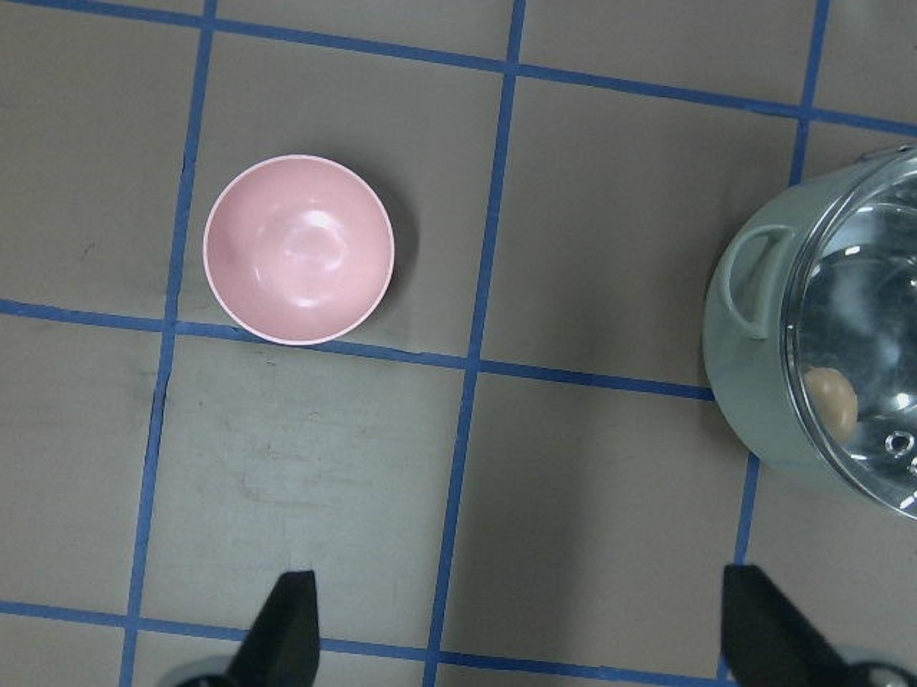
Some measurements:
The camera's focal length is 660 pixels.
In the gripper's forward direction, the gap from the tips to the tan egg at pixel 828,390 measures 34.3cm.
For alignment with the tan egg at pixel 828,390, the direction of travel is right.
